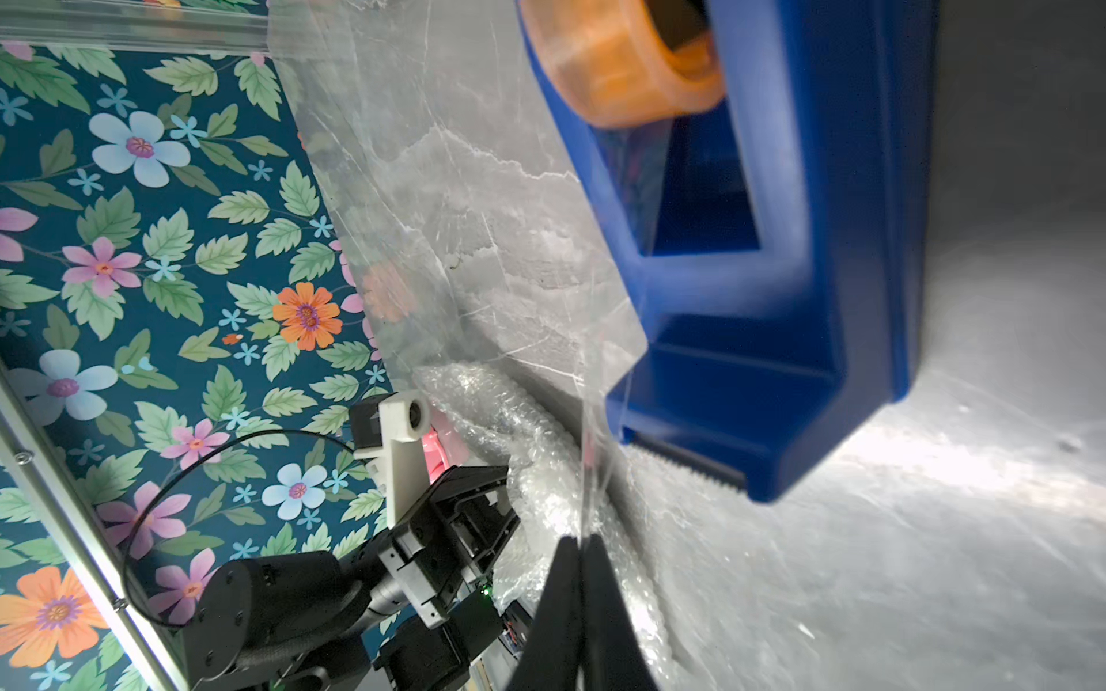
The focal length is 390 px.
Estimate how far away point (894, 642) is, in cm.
13.3
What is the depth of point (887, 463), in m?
0.12
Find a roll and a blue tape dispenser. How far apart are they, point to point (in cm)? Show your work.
Roll: at (628, 65), depth: about 6.1 cm
Blue tape dispenser: at (839, 288), depth: about 7.2 cm
Gap in the image plane: about 5.2 cm
Depth gap = 7.2 - 6.1 = 1.1 cm
Straight-line distance = sqrt(gap in the image plane^2 + depth gap^2) = sqrt(5.2^2 + 1.1^2) = 5.3 cm
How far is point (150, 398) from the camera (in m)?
0.56
